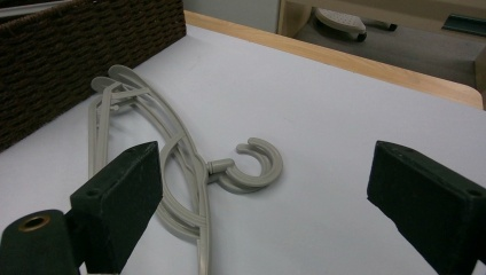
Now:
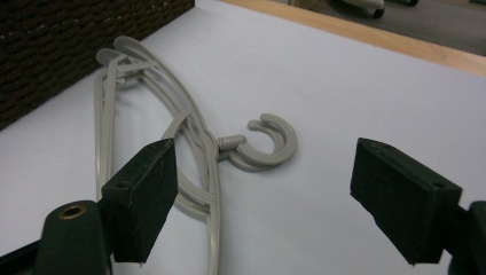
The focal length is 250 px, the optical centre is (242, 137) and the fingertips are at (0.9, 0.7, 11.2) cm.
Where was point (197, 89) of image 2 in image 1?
[188, 115]
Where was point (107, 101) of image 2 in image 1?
[101, 127]
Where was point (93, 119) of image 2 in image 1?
[87, 145]
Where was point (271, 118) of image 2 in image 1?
[258, 142]
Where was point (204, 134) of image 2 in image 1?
[194, 158]
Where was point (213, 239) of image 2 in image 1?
[203, 260]
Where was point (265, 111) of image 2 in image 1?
[252, 135]
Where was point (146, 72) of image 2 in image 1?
[139, 99]
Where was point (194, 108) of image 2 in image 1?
[185, 133]
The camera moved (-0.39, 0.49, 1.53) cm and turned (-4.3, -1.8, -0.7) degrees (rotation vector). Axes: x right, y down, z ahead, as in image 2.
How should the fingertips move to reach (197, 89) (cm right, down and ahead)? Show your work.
In image 1: (188, 115)
Lens distortion: small
Corrected for the turn = (188, 115) rotated by (4.3, 1.8, 0.7) degrees = (196, 96)
Disparity in y = 96 - 89 = 7 px, too small to triangulate
Depth ≈ 32.1 cm
Right of the camera = (x - centre x) · depth / focal length = (197 - 242) · 32.1 / 250 = -5.8 cm
Down from the camera = (y - centre y) · depth / focal length = (89 - 137) · 32.1 / 250 = -6.2 cm
Offset = (right, down, depth) - fingertips = (-5.8, -6.2, 32.1) - (0.9, 0.7, 11.2) = (-6.7, -6.9, 20.9) cm
Would the fingertips close on that exact spot? no
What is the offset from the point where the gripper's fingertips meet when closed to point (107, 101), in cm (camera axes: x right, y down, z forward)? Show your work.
In image 1: (101, 127)
Lens distortion: small
Corrected for the turn = (101, 127) rotated by (4.3, 1.8, 0.7) degrees = (111, 107)
Disparity in y = 107 - 101 = 6 px, too small to triangulate
Depth ≈ 27.8 cm
Right of the camera ≈ -15.2 cm
Down from the camera ≈ -4.0 cm
Offset = (right, down, depth) - fingertips = (-15.2, -4.0, 27.8) - (0.9, 0.7, 11.2) = (-16.1, -4.7, 16.6) cm
Would the fingertips close on that exact spot? no
